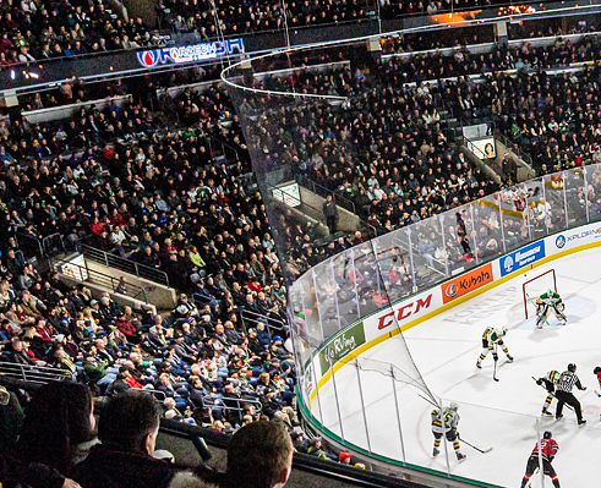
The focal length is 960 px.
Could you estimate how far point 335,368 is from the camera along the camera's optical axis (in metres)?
14.3

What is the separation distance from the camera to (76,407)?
3.64 m

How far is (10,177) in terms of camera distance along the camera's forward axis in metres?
20.8

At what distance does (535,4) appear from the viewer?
3189cm

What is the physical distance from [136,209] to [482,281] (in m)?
8.07

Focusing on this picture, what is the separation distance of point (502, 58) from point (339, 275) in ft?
56.4

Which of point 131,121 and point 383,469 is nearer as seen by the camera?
point 383,469

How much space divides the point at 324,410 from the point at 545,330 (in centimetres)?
716

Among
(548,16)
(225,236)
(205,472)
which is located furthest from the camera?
(548,16)

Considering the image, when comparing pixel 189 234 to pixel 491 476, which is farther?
pixel 189 234

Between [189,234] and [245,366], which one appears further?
[189,234]

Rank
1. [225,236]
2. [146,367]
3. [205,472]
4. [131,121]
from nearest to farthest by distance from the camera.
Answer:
1. [205,472]
2. [146,367]
3. [225,236]
4. [131,121]

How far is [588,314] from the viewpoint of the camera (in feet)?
64.8

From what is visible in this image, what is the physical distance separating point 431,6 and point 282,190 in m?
17.2

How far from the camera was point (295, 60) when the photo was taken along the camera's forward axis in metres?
23.0

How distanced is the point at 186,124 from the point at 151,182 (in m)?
4.48

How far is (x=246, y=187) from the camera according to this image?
79.9ft

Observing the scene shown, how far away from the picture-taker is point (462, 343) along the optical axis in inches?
751

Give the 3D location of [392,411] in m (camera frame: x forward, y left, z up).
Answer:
(12.31, -1.19, -2.17)

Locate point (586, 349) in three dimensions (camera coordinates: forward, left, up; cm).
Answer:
(1766, -538, -197)

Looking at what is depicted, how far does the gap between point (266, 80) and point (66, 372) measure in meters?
10.4

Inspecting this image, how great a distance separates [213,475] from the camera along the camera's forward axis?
11.0ft

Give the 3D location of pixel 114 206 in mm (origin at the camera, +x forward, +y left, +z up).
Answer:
(21595, 4047, 807)
